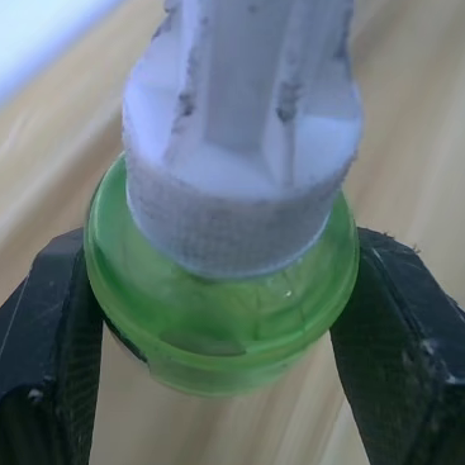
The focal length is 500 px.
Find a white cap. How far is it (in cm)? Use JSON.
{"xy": [237, 161], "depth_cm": 5.4}
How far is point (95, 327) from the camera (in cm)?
7.4
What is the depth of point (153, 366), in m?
0.069
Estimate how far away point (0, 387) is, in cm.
5.8
